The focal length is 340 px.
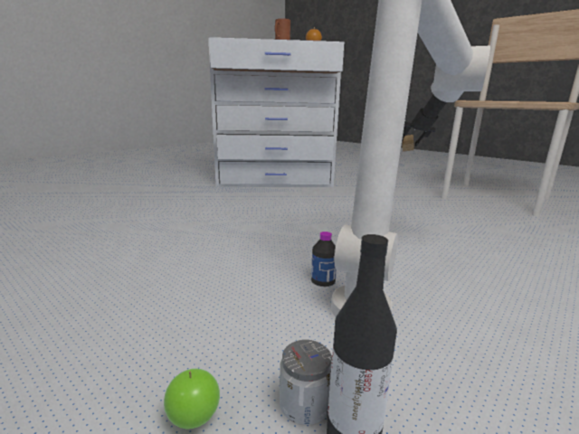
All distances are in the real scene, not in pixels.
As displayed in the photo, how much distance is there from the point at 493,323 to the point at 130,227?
1.146 meters

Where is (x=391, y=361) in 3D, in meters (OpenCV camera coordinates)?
(0.123, 0.175, 0.414)

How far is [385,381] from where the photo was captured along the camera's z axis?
1.369 ft

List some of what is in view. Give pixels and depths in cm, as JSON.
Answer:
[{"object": "bottle", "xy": [323, 261], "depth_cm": 84.6}, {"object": "jar", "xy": [305, 382], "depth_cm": 47.3}]

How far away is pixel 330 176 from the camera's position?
6.112 feet

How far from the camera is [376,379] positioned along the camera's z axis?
40.7 cm

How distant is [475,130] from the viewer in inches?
73.31

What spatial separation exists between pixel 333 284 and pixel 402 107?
0.460 metres

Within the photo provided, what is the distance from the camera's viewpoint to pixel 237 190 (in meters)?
1.763

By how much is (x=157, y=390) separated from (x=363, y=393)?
33.9 centimetres

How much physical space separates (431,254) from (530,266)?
272 millimetres

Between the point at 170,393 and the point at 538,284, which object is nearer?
the point at 170,393

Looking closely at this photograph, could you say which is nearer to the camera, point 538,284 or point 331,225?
point 538,284

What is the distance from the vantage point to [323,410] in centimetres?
49.5

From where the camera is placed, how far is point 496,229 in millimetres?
1294

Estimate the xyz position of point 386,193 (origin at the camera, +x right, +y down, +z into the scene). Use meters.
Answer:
(0.189, -0.045, 0.663)

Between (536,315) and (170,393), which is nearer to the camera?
(170,393)

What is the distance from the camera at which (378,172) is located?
0.653 m
